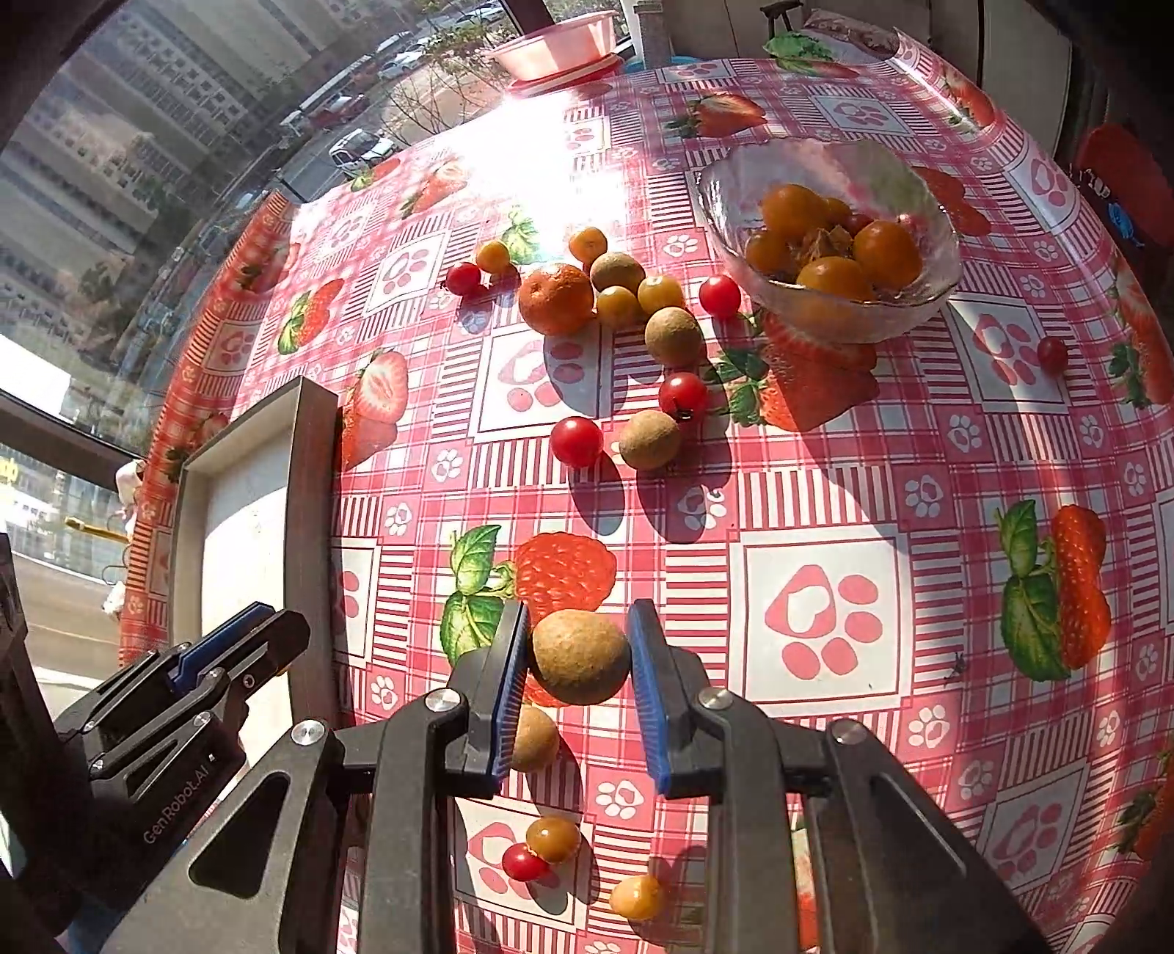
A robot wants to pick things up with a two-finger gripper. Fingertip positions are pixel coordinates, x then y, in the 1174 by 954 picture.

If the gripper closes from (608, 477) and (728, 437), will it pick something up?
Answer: Yes

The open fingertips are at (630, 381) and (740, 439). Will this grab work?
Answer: Yes

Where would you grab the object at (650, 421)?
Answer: [[629, 406], [712, 456]]

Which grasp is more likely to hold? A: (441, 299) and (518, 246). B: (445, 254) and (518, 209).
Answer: A

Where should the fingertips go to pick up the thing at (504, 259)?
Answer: [[437, 307], [525, 241]]

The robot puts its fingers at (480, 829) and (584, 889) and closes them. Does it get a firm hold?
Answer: Yes

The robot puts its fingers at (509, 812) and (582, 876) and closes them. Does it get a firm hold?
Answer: Yes

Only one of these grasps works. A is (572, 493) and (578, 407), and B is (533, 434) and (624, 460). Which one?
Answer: A

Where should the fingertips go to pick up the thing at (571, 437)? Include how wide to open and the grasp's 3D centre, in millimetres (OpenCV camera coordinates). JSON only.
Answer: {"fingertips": [[530, 501], [635, 398]], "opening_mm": 65, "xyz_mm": [3, -23, 198]}

